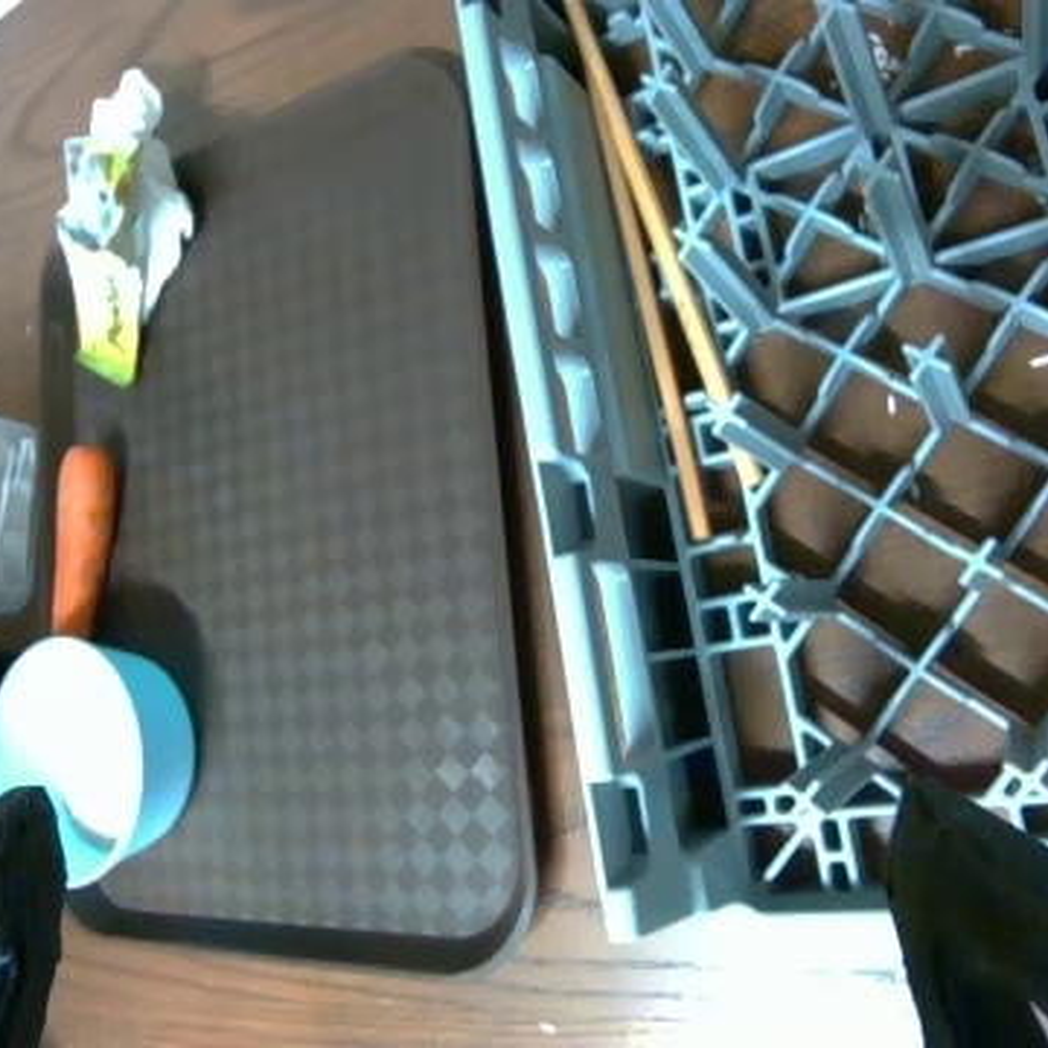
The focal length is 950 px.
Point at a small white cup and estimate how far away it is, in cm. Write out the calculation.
Location: (88, 726)
Endpoints: (17, 662), (162, 833)
Size in the image = √((162 - 17)² + (833 - 662)²) = 224 px
Actual size ≈ 11.7 cm
Distance = focal length · actual size / size in the image = 950 · 11.7 / 224 = 49.6 cm
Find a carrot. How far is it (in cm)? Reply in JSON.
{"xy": [88, 470], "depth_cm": 50.7}
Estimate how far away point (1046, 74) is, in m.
0.300
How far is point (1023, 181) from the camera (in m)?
0.298
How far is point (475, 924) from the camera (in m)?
0.393
